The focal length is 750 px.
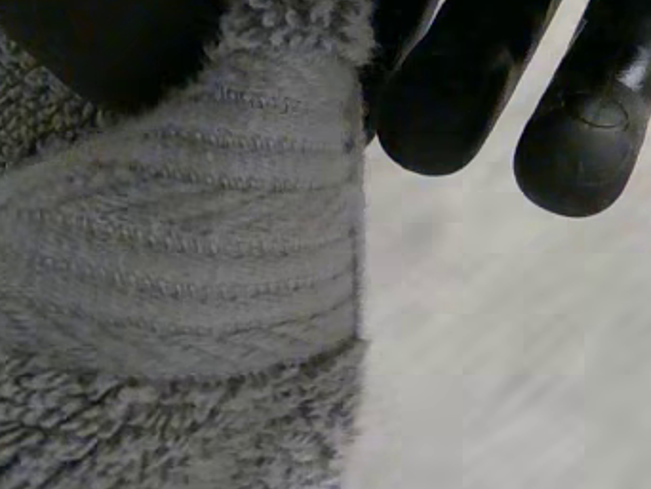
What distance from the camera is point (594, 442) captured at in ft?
1.647

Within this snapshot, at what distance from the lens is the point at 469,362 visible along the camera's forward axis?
0.522m

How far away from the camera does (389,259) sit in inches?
21.18

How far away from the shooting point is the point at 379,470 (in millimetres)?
526

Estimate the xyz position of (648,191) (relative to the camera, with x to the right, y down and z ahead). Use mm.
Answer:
(223, -37, 513)

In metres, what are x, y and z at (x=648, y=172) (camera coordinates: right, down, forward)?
(0.223, -0.050, 0.514)

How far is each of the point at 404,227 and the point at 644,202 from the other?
0.166m

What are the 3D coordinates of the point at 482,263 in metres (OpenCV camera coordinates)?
(0.110, 0.013, 0.526)

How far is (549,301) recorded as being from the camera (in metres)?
0.516

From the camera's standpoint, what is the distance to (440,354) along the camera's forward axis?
1.724 ft

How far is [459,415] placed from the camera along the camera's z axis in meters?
0.519

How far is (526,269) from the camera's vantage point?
1.709 ft

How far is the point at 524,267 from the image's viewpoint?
0.521 m
